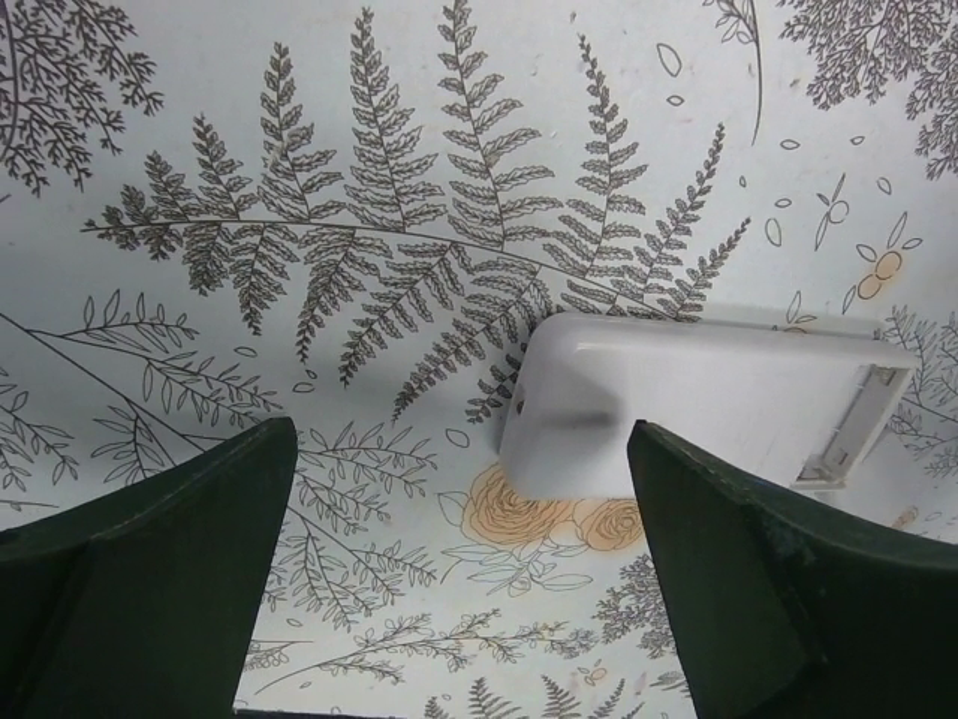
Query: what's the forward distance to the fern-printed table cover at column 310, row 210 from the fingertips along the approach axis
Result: roughly 2.6 cm
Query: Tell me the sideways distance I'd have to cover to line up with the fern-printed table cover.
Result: left 3.3 cm
